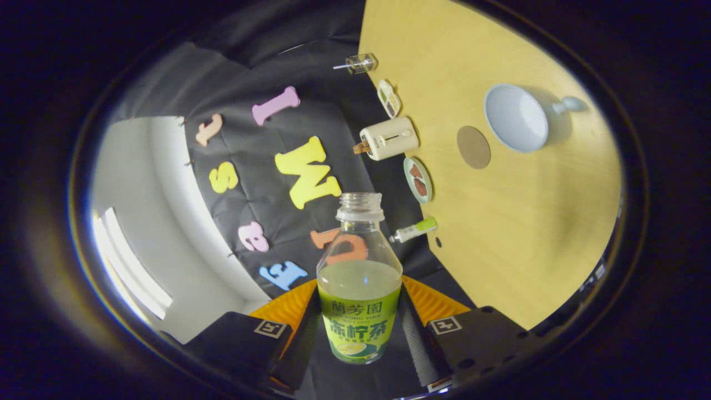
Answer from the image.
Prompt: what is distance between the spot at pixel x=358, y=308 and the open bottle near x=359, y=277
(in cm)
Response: 2.5 cm

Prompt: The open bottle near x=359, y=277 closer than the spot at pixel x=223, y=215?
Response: yes

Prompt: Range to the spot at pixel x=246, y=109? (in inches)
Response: 29.1 in

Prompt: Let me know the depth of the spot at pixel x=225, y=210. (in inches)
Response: 37.5 in

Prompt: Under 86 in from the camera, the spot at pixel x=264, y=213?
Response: yes

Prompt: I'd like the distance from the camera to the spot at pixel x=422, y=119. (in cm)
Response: 48.9 cm

